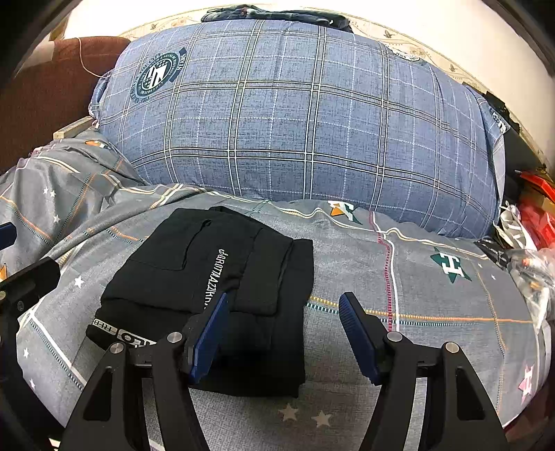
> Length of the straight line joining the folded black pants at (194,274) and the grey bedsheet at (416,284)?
It comes to 28.9 centimeters.
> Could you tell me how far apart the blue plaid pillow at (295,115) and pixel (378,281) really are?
It's about 34.8 centimeters.
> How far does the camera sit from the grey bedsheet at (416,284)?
26.4 centimeters from the camera.
